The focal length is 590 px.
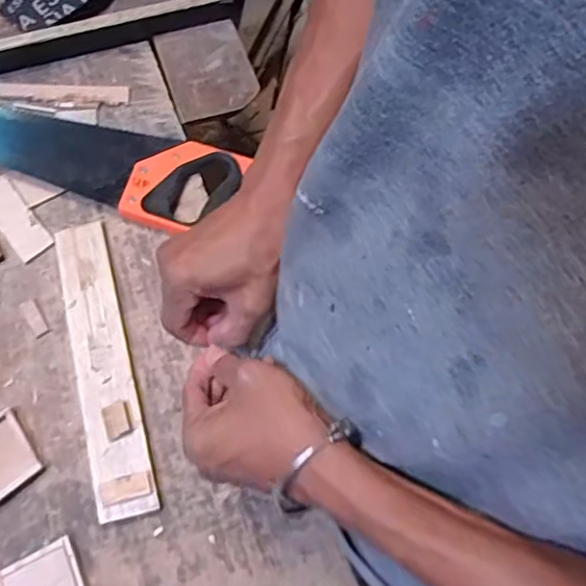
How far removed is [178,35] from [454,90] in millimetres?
571

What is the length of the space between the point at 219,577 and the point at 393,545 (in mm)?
264

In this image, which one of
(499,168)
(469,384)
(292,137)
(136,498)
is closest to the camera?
(499,168)

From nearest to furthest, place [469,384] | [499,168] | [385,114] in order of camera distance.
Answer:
[499,168] < [385,114] < [469,384]

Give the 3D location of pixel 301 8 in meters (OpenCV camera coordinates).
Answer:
(0.029, -0.650, 1.302)

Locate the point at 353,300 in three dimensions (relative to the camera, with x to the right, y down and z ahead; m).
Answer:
(0.029, 0.000, 0.352)

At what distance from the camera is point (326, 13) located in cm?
38.7

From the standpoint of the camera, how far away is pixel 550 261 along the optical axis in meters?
0.245

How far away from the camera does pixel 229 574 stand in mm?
581

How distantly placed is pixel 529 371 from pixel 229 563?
39.9 centimetres

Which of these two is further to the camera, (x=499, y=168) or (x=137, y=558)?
(x=137, y=558)

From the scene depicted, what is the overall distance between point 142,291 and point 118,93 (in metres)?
0.254

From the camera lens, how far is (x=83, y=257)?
61.7 cm

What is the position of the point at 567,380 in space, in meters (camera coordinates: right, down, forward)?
(0.089, 0.024, 0.252)

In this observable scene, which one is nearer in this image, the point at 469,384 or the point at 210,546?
the point at 469,384

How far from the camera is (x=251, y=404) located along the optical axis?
41.1 cm

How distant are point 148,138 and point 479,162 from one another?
0.486 m

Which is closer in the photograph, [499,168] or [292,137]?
[499,168]

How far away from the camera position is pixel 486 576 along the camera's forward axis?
357 mm

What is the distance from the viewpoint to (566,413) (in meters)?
0.258

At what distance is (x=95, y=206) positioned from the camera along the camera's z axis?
0.639 meters

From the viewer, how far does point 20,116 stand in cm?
62.8

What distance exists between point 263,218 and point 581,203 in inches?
8.79
